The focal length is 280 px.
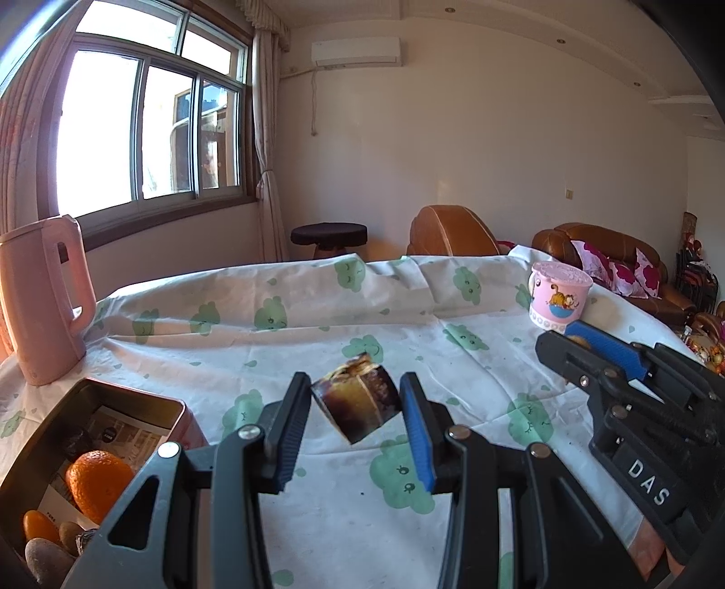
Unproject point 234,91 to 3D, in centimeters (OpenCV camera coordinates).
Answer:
(-95.9, -174.7, 154.4)

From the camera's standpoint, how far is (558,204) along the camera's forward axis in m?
2.013

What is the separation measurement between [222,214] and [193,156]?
1.554 feet

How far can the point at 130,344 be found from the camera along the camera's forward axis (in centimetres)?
28.2

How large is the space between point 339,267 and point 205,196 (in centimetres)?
168.0

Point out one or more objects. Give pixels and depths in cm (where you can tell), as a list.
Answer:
- metal tin (172, 408): 16.3 cm
- pink kettle (38, 299)

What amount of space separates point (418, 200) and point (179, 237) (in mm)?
1905

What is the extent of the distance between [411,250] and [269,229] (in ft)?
3.884

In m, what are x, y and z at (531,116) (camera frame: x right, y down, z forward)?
(1.655, -1.811, 1.713)

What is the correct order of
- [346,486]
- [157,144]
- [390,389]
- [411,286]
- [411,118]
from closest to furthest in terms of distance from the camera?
[390,389] → [346,486] → [411,286] → [157,144] → [411,118]

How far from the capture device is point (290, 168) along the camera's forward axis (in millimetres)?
2246

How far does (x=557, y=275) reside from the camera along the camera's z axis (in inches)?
12.29

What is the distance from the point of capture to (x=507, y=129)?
1.827m

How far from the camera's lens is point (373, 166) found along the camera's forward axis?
2187 millimetres

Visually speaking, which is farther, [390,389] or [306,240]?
[306,240]

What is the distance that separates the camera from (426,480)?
68 mm

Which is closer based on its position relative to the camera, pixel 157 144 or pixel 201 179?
pixel 157 144

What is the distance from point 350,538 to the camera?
0.395 feet
